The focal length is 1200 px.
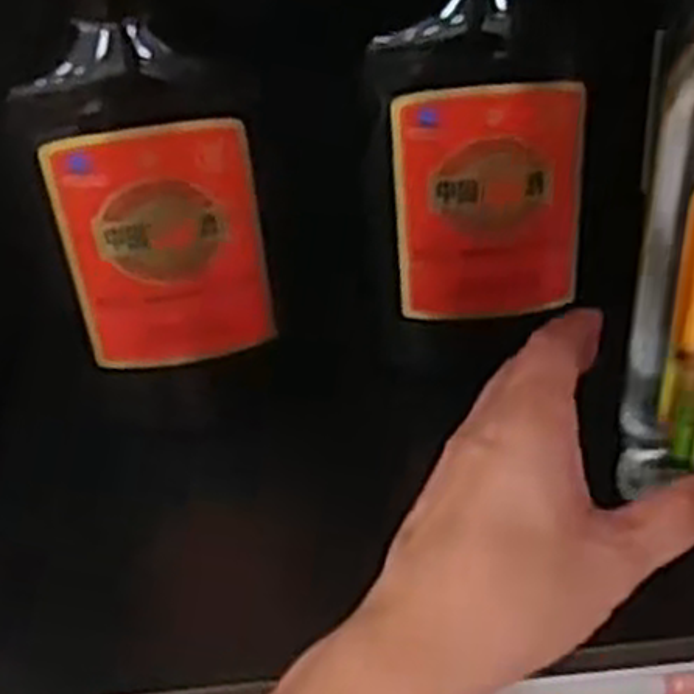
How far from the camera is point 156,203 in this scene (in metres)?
0.437

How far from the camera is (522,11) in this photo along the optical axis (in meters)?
0.468

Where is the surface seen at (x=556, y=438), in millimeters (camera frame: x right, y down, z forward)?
(64, 28, 363)

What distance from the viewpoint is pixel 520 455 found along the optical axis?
14.00 inches

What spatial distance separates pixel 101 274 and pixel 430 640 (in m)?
0.205

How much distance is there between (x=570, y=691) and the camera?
1.423 feet

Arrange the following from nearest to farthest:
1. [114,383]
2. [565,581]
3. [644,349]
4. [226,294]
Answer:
[565,581]
[644,349]
[226,294]
[114,383]

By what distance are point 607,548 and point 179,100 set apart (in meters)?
0.234

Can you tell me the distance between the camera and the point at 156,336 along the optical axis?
47.7 centimetres

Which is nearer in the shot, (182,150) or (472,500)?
(472,500)

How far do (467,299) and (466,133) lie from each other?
7.9 cm

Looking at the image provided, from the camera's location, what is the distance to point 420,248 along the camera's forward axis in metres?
0.474

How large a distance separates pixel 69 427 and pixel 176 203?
146 millimetres

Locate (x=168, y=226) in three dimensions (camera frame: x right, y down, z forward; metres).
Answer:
(-0.065, -0.044, 0.443)

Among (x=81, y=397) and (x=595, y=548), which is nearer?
(x=595, y=548)

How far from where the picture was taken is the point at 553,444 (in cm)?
36.1

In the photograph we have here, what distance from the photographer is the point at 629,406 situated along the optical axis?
0.435 m

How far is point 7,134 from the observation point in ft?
1.439

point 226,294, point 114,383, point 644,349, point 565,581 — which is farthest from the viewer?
point 114,383

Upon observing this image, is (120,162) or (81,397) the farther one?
(81,397)

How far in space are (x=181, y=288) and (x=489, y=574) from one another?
18.8cm

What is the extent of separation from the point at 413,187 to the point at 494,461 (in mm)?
138

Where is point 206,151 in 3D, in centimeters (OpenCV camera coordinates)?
(-5.0, -6.9, 42.8)
